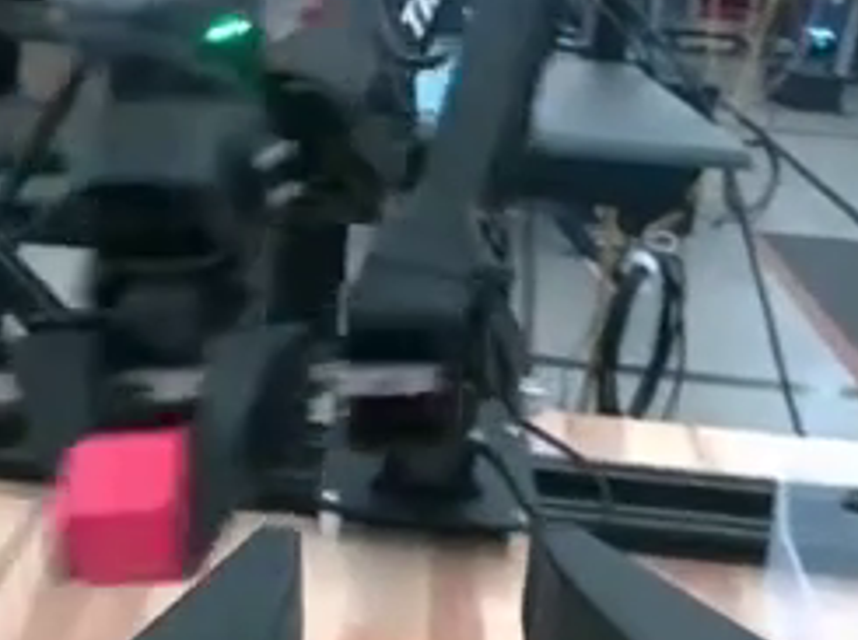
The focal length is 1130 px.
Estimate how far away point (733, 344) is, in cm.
346.9
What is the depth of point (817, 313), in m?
3.745
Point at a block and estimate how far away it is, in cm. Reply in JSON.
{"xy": [127, 470], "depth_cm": 31.7}
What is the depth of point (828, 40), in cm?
513.1
